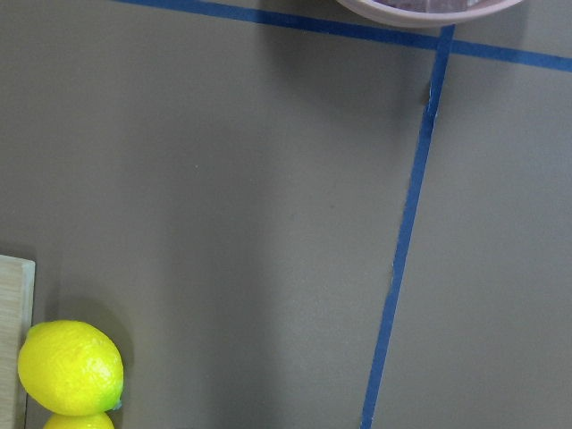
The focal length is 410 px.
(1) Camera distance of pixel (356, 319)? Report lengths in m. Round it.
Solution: ~0.35 meters.
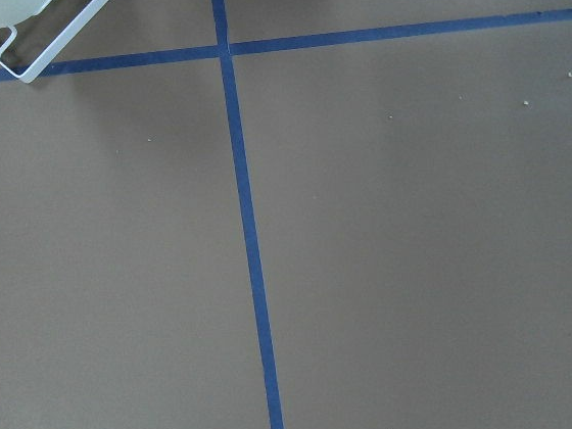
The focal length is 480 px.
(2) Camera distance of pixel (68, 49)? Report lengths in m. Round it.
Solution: ~0.36 meters.
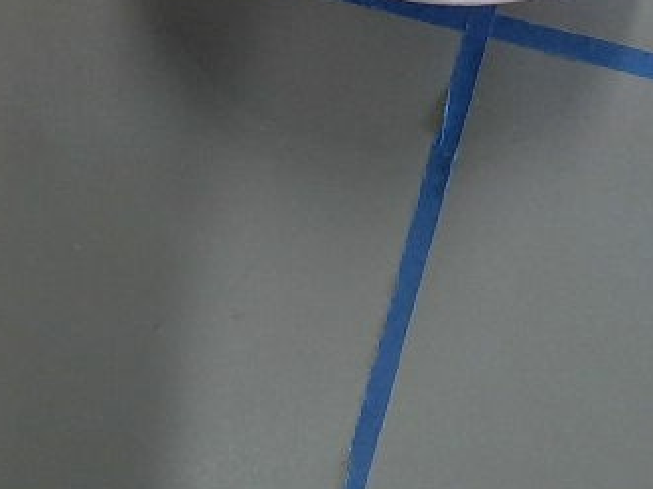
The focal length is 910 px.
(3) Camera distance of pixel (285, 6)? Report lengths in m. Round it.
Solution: ~0.36 meters.
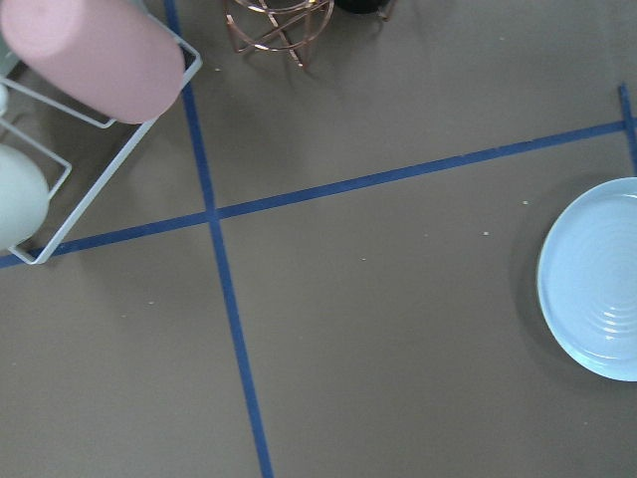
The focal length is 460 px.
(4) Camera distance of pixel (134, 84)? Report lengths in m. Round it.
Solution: ~0.32 meters.
